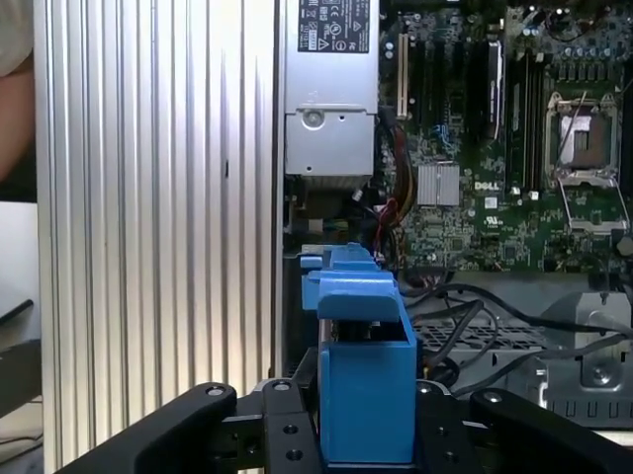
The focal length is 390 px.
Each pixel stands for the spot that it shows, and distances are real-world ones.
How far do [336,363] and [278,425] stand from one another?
0.069 feet

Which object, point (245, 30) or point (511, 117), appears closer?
point (511, 117)

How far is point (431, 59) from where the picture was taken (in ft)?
1.352

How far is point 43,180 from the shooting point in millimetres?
438

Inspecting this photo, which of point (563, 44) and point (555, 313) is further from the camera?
point (563, 44)

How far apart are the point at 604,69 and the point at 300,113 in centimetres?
36.3

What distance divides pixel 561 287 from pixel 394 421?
423 millimetres

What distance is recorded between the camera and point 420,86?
16.30 inches

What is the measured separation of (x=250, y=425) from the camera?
0.354 ft

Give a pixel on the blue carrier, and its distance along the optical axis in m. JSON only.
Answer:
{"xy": [365, 394], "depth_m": 0.103}

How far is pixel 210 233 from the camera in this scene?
443mm

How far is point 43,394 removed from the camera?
1.456ft

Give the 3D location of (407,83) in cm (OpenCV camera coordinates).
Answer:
(9.7, -16.8, 41.1)

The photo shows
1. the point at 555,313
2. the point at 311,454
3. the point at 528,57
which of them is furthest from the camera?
the point at 528,57

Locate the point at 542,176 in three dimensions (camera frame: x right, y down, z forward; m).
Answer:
(0.244, -0.071, 0.419)

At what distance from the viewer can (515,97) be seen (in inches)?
15.88

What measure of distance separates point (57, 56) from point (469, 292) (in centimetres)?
53.3

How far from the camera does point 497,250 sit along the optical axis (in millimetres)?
426
